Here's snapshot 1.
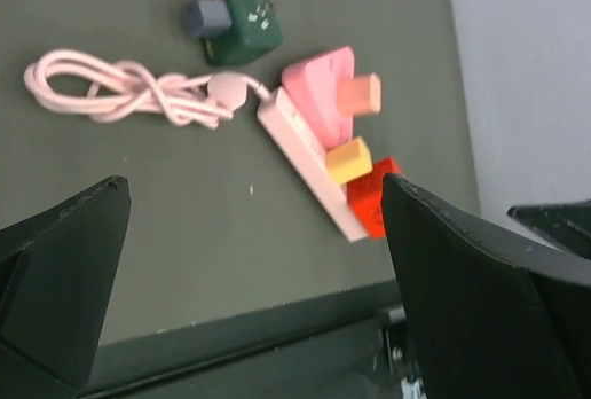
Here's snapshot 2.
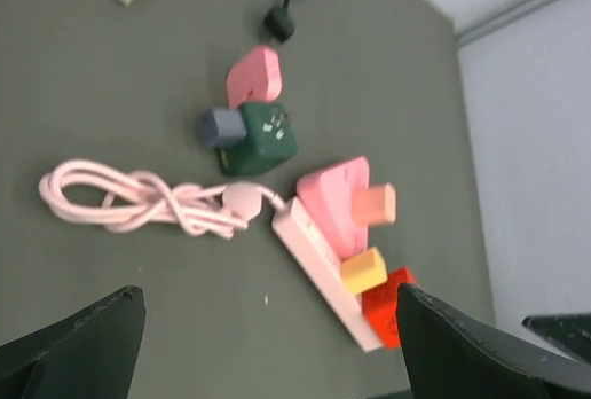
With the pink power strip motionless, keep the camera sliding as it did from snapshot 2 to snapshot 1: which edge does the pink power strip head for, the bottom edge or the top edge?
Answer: the top edge
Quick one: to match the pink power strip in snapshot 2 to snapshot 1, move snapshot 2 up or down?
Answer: up
